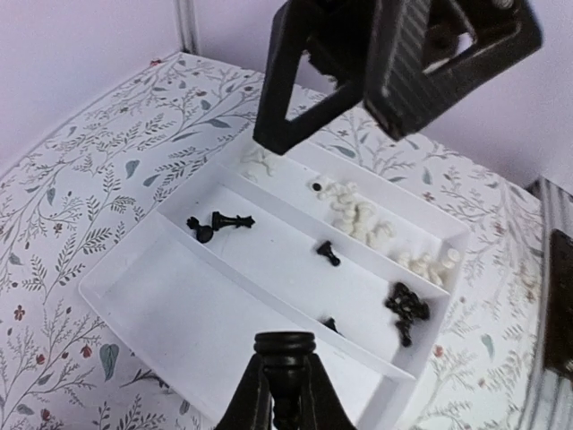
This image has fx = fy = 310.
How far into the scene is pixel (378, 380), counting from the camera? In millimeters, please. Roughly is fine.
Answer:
~213 millimetres
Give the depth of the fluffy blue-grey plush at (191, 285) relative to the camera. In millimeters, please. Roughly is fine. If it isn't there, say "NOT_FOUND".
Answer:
NOT_FOUND
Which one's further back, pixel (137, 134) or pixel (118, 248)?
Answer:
pixel (137, 134)
